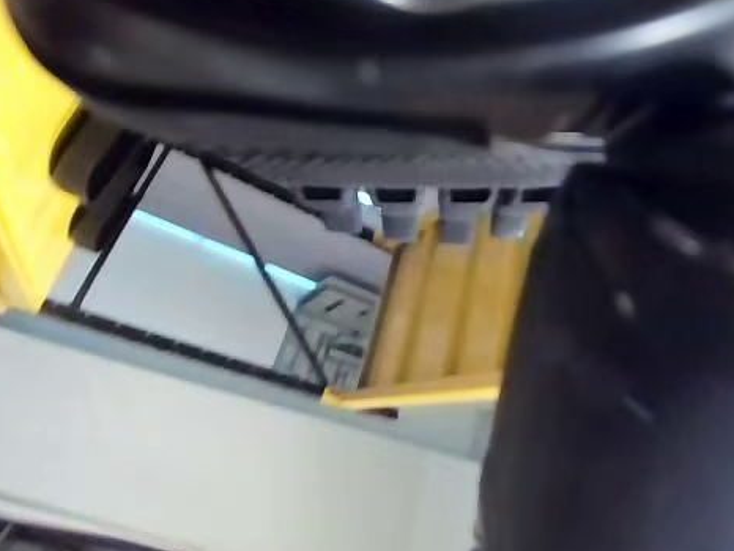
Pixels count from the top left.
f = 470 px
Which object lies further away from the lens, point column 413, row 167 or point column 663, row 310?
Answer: Point column 413, row 167.
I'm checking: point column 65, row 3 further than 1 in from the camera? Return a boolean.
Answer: True
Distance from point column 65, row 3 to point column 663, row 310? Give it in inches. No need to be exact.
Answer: Approx. 3 in.
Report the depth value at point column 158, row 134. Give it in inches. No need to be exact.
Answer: Approx. 3 in.
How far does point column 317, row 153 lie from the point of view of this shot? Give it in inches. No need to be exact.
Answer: Approx. 3 in.
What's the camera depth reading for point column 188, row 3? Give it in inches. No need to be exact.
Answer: Approx. 2 in.
